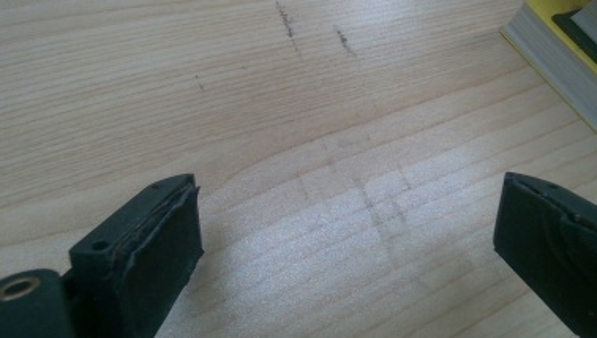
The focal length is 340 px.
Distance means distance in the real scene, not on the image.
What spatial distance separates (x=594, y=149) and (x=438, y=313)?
9.3cm

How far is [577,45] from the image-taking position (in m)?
0.127

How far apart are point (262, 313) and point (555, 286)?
74mm

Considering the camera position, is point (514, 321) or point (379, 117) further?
point (379, 117)

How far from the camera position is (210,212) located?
0.374 feet

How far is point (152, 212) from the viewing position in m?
0.071

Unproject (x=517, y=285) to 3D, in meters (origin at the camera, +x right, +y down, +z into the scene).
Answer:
(0.069, 0.037, 0.105)

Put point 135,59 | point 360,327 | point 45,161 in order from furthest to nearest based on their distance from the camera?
1. point 135,59
2. point 45,161
3. point 360,327

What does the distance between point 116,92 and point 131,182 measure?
1.58 inches

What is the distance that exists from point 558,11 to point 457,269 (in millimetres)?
113

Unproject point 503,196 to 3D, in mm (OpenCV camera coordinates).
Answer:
(53, 7, 86)

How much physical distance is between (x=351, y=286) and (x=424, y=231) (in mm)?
31

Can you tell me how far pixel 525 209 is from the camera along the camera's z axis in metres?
0.079

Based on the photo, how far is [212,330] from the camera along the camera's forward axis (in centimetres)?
9.9

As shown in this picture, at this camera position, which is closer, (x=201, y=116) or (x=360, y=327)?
(x=360, y=327)

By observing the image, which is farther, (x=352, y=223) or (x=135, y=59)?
(x=135, y=59)

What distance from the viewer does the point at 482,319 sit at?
0.101 meters

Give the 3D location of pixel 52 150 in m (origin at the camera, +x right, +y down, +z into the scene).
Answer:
(-0.087, -0.006, 0.122)

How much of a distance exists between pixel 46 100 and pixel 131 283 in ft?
0.347

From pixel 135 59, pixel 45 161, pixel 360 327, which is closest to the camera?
pixel 360 327

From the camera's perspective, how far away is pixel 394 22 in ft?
0.505

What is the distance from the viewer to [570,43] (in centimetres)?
12.8

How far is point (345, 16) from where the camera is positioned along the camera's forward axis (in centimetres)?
15.5
